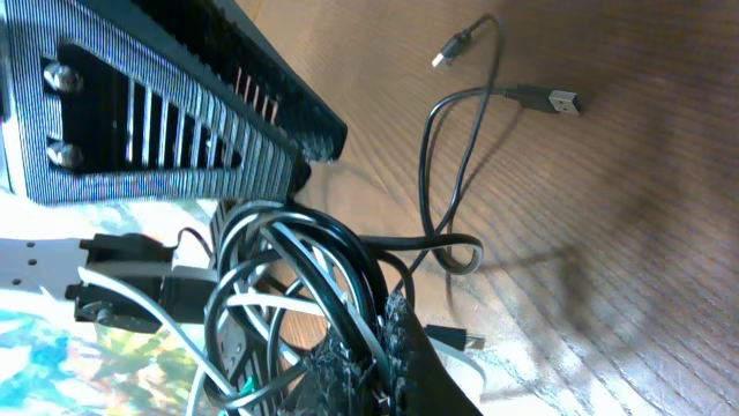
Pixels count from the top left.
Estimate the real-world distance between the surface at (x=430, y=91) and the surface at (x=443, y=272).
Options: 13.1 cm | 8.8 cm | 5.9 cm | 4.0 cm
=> 13.1 cm
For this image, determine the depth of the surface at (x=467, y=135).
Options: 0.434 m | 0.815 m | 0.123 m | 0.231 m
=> 0.231 m
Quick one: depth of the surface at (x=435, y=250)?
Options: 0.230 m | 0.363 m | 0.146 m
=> 0.230 m
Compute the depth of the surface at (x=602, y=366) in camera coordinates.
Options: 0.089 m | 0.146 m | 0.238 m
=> 0.146 m
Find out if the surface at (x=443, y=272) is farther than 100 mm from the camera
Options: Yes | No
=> Yes
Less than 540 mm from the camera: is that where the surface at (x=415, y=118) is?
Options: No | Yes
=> Yes
